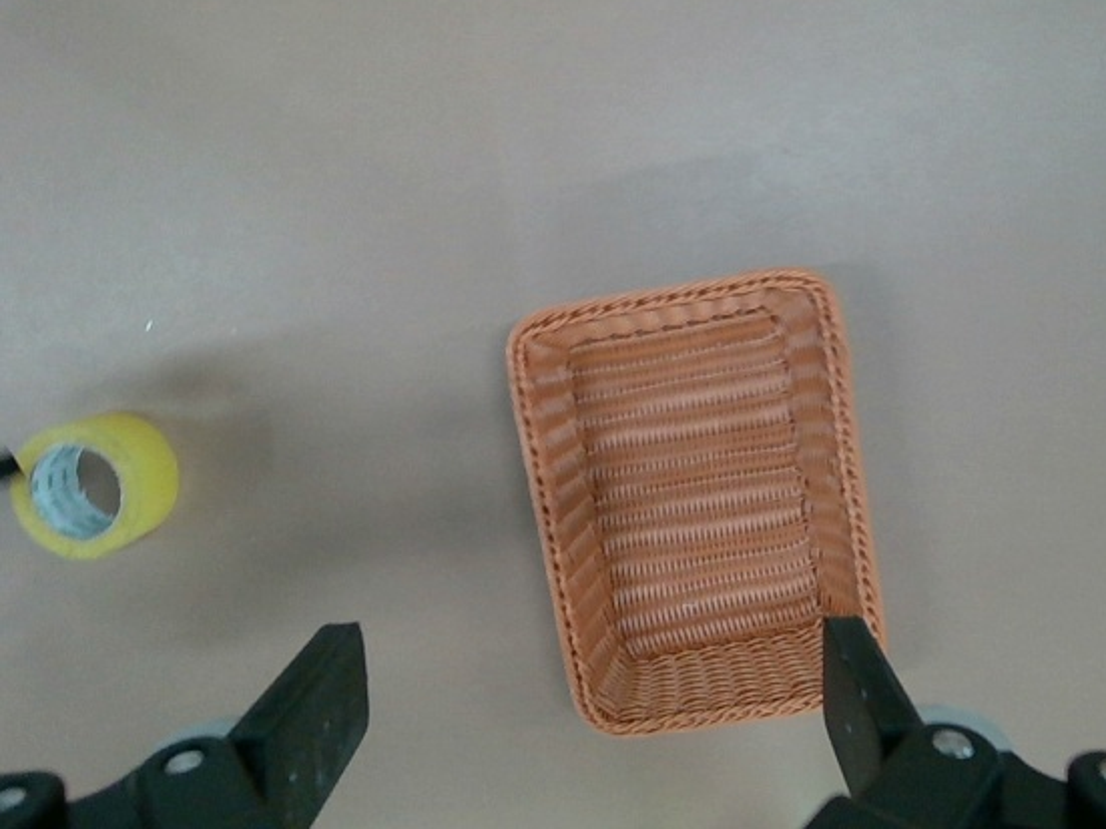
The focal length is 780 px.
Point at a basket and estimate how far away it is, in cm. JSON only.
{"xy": [689, 426], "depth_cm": 62.3}
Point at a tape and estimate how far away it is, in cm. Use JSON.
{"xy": [95, 486], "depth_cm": 64.7}
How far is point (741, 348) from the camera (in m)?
0.612
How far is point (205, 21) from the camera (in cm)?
60.0
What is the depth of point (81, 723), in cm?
68.7
